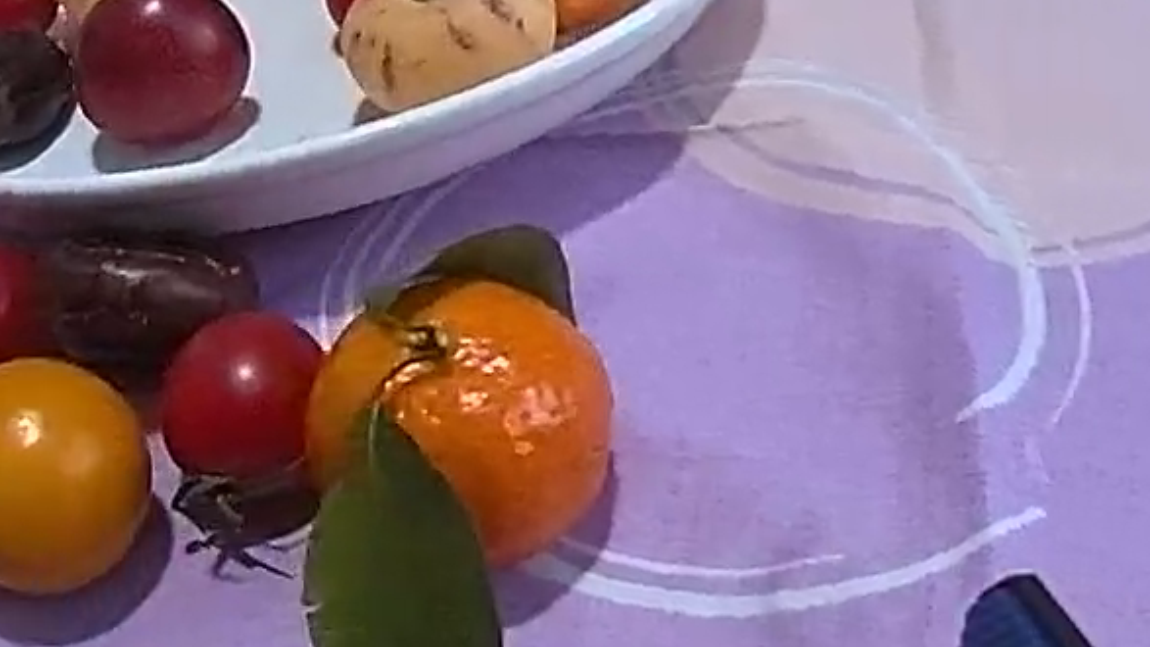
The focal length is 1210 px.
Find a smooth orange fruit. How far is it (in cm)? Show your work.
Pixel: (486, 375)
Edge pixels: (331, 347), (607, 473)
Size in pixels = √((607 - 331)² + (473 - 347)²) = 303 px
Real size ≈ 4.5 cm
Depth = focal length × real size / size in pixels = 1210 × 4.5 / 303 = 18.0 cm
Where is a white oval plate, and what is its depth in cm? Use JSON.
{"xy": [290, 163], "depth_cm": 21.6}
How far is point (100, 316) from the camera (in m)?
0.21
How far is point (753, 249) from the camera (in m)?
0.23
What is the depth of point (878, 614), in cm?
16.6
